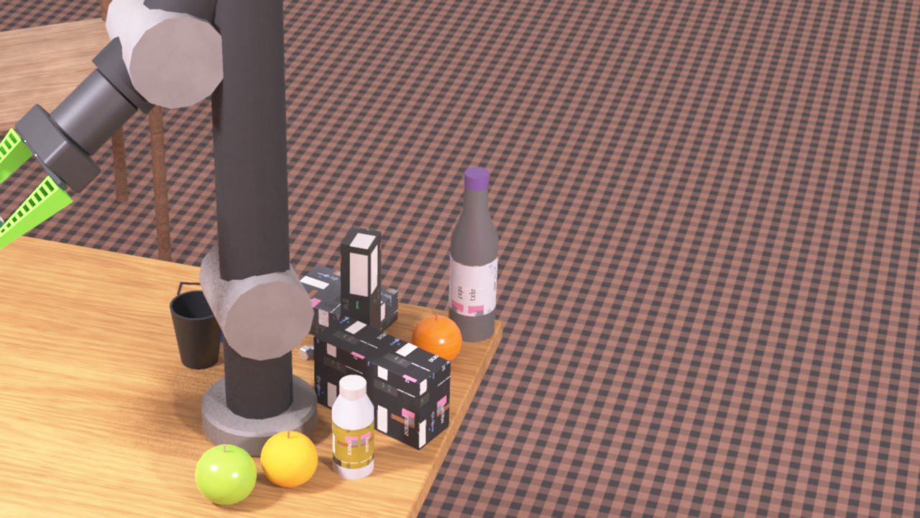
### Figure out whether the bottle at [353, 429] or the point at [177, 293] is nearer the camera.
The bottle at [353, 429].

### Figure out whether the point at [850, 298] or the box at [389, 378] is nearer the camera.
The box at [389, 378].

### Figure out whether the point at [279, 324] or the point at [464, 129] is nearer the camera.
The point at [279, 324].

